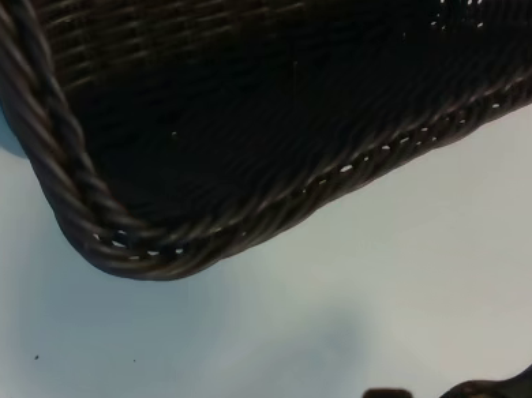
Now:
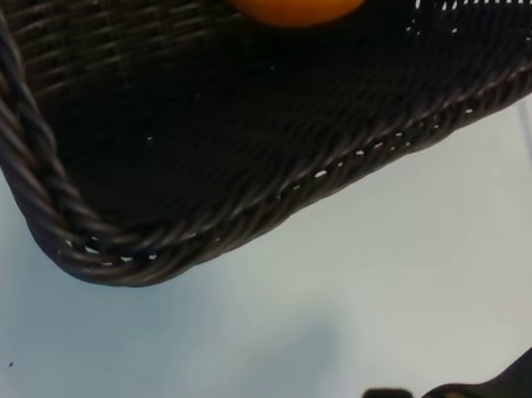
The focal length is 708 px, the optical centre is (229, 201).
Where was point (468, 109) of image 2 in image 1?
[495, 104]
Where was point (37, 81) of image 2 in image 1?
[63, 76]
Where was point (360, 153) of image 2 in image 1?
[386, 147]
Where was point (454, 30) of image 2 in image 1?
[480, 25]
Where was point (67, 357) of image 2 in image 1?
[91, 350]
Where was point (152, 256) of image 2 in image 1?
[178, 250]
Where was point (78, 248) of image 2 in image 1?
[105, 242]
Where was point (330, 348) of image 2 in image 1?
[352, 343]
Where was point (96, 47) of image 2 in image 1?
[121, 41]
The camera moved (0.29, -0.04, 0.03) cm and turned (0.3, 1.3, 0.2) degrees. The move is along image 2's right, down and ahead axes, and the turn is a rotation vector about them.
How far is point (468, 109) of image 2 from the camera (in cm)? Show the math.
In image 1: (495, 104)
Lens distortion: small
Corrected for the turn = (495, 104) rotated by (-0.3, -1.3, -0.2) degrees = (476, 108)
Parallax in x = 476 - 468 = 8 px, too small to triangulate
Depth ≈ 27.1 cm
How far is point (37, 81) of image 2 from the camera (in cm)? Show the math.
In image 1: (63, 76)
Lens distortion: small
Corrected for the turn = (63, 76) rotated by (-0.3, -1.3, -0.2) degrees = (46, 80)
Parallax in x = 46 - 37 = 9 px, too small to triangulate
Depth ≈ 25.2 cm
